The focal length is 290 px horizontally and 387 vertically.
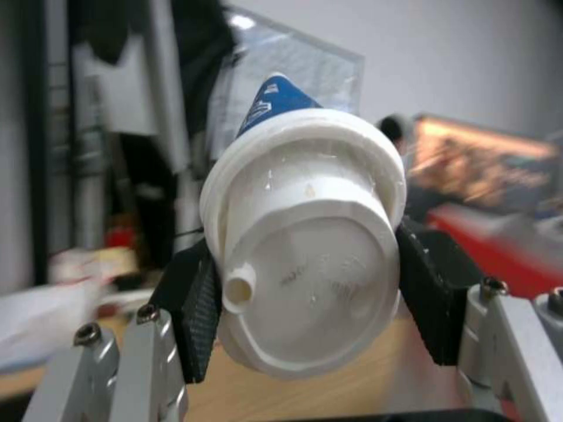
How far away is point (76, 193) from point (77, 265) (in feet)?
0.249

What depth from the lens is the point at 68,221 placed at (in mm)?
376

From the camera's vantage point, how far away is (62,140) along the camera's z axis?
0.357 metres

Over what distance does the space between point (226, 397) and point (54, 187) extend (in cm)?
29.1

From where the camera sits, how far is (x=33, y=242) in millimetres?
350

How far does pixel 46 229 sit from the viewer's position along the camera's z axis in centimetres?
35.2

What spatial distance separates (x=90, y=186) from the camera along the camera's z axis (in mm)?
419

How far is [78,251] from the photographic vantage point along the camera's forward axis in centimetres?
39.6

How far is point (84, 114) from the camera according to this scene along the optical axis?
39.2 cm

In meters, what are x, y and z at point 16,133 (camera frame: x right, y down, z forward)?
(-0.310, -0.072, 0.328)

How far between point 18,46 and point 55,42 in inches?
1.37

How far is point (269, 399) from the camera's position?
362 millimetres

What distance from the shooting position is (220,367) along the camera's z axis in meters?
0.396

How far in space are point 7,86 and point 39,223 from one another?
0.122 m

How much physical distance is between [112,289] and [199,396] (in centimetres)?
16.1

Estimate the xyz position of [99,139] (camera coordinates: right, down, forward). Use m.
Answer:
(-0.286, -0.089, 0.444)

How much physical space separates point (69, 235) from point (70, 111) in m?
0.123

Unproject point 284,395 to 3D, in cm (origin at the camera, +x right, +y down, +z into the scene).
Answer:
(0.3, 17.4, 36.7)
